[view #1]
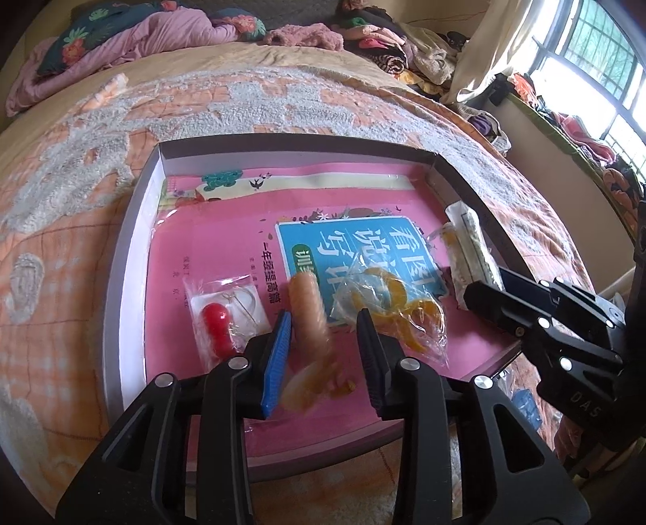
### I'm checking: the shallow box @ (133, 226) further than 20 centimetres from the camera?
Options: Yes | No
No

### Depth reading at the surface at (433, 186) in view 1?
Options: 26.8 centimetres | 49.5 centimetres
26.8 centimetres

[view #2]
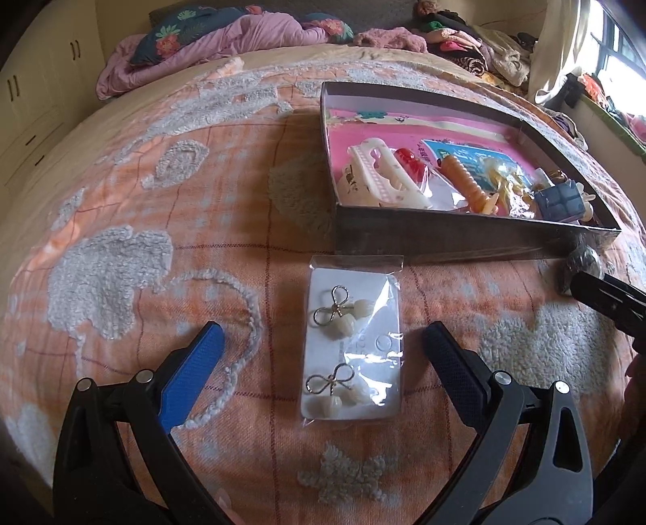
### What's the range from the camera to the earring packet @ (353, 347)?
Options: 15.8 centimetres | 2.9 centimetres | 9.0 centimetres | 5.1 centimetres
9.0 centimetres

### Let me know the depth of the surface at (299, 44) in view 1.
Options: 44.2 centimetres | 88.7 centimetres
88.7 centimetres

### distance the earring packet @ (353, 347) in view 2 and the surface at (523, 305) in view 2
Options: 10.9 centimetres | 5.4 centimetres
10.9 centimetres

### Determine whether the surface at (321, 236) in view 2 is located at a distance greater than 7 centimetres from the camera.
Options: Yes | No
Yes

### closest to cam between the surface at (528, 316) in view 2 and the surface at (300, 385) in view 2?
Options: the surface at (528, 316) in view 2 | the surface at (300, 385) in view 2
the surface at (300, 385) in view 2

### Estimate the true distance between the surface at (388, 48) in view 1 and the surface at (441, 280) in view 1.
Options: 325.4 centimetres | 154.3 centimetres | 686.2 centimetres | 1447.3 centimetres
154.3 centimetres

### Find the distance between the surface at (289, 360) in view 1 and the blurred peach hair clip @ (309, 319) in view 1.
2.4 centimetres

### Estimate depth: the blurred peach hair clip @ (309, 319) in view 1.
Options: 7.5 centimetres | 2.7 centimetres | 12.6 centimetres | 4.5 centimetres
12.6 centimetres

